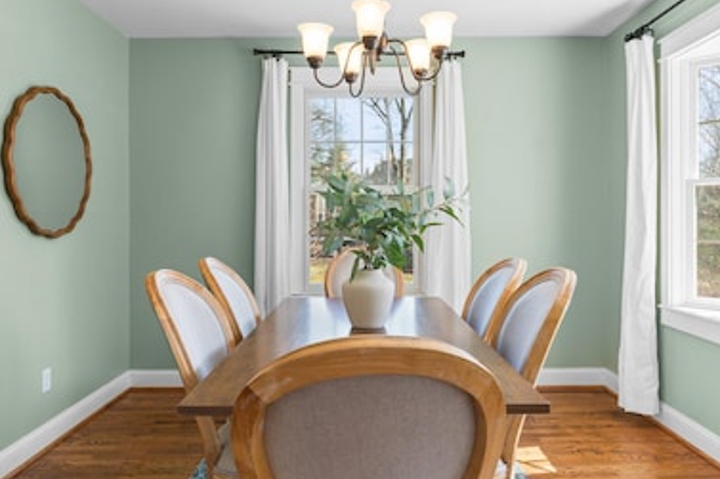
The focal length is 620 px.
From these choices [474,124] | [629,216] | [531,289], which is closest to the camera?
[531,289]

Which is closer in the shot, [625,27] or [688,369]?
[688,369]

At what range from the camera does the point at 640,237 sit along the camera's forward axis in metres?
3.61

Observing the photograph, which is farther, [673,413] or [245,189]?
[245,189]

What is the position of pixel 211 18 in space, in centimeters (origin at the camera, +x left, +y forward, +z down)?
(95, 394, -141)

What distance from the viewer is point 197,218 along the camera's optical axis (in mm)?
4413

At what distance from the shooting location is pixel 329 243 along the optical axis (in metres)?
2.07

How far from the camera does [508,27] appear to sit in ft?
13.6

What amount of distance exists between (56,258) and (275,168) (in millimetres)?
1484

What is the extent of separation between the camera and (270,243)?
14.0 feet

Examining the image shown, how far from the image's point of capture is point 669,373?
3543 millimetres

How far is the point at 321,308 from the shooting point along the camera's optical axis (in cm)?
292

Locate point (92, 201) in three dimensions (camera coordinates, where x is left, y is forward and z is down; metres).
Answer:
(1.66, 3.89, -0.24)

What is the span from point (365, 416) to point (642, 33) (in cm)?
334

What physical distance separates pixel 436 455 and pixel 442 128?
335 centimetres

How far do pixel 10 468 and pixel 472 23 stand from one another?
3.63 meters

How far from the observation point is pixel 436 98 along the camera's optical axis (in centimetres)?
427

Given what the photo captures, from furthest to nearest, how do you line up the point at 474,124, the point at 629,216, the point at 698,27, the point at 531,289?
the point at 474,124, the point at 629,216, the point at 698,27, the point at 531,289

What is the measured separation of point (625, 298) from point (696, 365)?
22.5 inches

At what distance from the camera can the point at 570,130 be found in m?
4.34

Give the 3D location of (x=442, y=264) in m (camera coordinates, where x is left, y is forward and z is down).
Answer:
(-0.56, 4.25, 0.17)

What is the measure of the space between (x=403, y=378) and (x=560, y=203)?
3.60 metres
